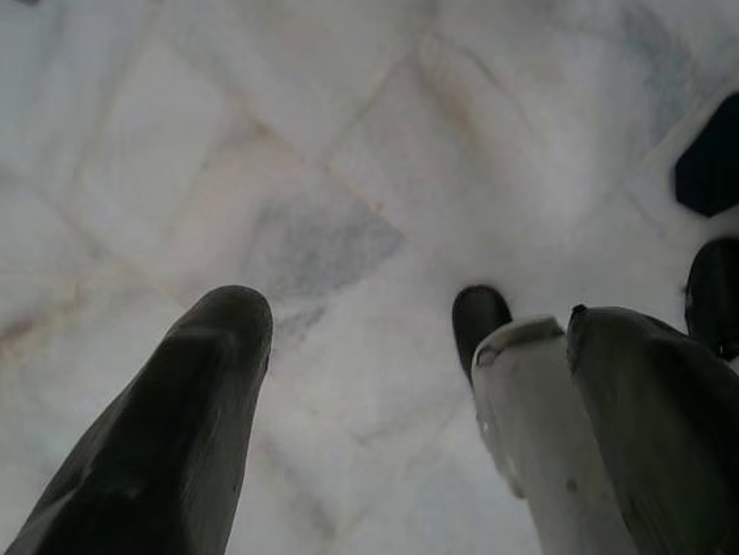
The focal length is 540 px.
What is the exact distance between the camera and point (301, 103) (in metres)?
0.627

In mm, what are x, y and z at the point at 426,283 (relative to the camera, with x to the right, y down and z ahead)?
(68, 7, 634)

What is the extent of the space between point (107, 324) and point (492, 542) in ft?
1.858

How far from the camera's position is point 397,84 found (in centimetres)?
61.1

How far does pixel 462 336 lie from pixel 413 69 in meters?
0.312

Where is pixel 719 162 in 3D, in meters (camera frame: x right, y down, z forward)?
(0.386, -0.127, 0.575)

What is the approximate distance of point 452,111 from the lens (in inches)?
23.89

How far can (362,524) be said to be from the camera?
0.684 m

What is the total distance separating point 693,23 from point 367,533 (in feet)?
2.337

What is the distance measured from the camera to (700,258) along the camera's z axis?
592mm

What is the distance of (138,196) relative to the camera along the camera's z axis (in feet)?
2.192

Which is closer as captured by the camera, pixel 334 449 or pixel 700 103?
pixel 700 103

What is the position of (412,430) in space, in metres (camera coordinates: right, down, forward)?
(0.053, 0.189, 0.659)

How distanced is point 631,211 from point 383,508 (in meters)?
0.469

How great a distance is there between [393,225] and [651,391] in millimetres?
562

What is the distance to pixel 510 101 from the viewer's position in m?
0.599

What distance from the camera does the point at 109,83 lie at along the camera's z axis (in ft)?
2.149

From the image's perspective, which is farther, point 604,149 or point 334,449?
point 334,449

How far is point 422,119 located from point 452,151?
5.2 cm

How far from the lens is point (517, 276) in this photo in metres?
0.620
